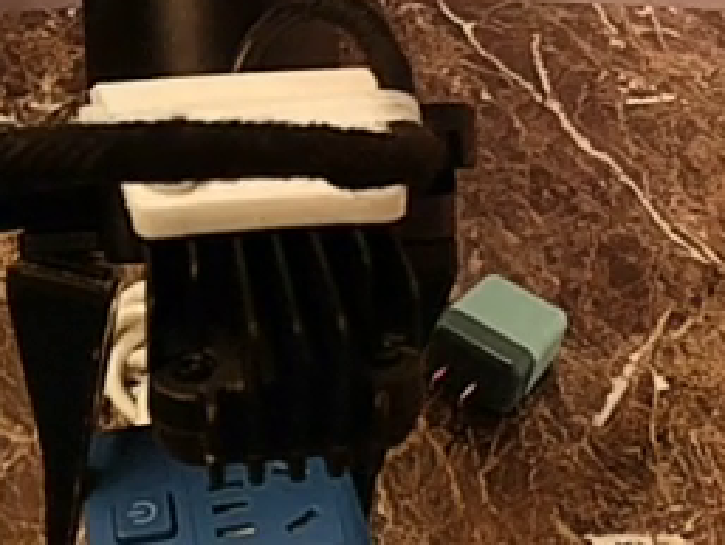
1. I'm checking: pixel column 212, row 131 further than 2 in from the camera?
Yes.
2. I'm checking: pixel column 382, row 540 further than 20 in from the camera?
No.
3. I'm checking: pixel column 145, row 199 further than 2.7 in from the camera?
Yes.
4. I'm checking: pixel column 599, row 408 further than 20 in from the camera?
No.
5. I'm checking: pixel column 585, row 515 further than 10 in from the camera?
Yes.
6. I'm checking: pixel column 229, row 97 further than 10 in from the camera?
No.
